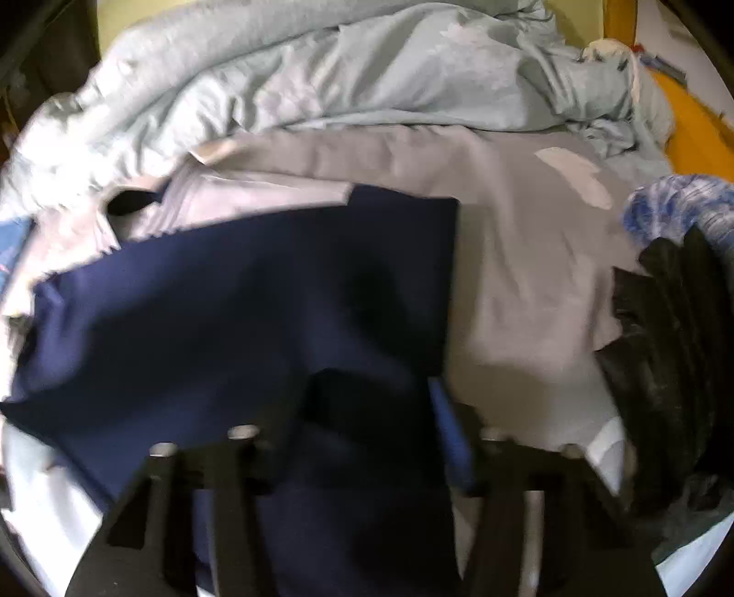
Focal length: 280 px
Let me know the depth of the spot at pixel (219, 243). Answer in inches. Maybe 6.5in.
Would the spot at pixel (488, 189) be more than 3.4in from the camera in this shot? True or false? True.
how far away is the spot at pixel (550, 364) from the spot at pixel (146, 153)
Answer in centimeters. roughly 50.6cm
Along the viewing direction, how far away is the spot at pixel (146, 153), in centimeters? That's 26.9cm.
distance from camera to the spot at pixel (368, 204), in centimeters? The camera is 17.9cm from the spot at pixel (368, 204).
